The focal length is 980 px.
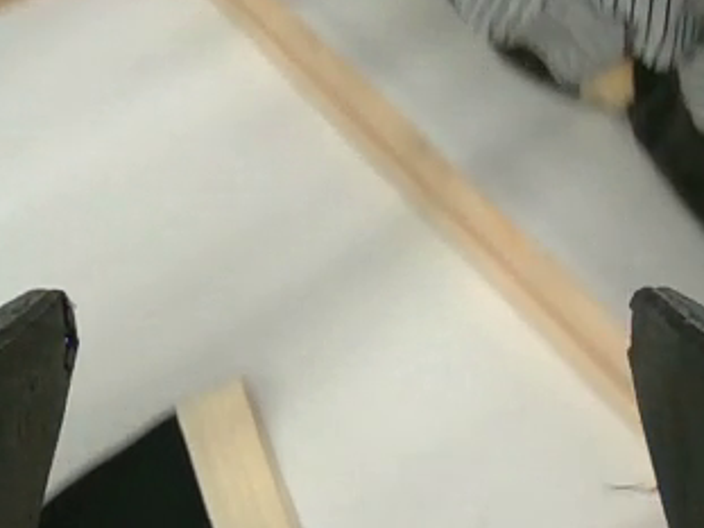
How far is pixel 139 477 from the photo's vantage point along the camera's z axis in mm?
489

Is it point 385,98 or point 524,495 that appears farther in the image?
point 385,98

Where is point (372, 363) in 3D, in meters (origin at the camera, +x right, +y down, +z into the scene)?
(0.011, 0.051, 0.517)

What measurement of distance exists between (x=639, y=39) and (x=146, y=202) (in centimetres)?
33.3

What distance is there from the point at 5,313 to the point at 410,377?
15.45 inches

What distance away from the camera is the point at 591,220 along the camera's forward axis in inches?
21.89

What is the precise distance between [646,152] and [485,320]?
0.149 meters

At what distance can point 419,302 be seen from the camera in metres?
0.535

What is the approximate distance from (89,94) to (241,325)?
0.210 metres

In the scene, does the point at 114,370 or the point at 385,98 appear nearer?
the point at 114,370

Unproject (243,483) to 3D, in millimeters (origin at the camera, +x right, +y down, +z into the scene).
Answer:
(-53, 106, 485)

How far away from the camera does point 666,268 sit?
53.9 cm

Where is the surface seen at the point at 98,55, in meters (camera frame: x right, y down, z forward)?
(-0.172, -0.142, 0.656)

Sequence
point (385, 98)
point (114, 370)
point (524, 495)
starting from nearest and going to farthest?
point (524, 495), point (114, 370), point (385, 98)

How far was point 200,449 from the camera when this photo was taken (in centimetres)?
49.5

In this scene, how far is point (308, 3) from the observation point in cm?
67.0

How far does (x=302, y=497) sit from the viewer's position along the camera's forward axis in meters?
0.482

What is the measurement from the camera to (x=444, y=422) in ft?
1.629

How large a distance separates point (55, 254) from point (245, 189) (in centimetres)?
11.7

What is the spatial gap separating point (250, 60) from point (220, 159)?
86 mm

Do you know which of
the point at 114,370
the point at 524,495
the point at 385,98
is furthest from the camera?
the point at 385,98

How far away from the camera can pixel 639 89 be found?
1.835 ft
